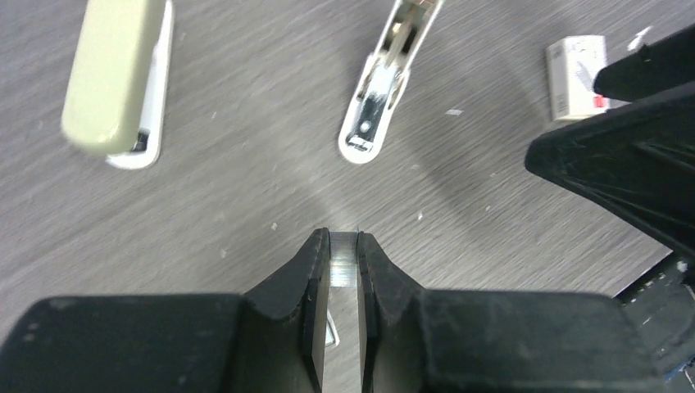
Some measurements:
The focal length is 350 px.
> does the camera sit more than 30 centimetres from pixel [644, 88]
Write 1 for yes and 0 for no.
0
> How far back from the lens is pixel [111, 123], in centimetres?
approx. 16.4 centimetres
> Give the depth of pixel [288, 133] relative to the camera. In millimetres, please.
approx. 225 millimetres
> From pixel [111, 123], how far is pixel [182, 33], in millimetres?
approx. 88 millimetres
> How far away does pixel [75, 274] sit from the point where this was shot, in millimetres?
approx. 201 millimetres
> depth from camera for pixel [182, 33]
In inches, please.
approx. 8.6 inches
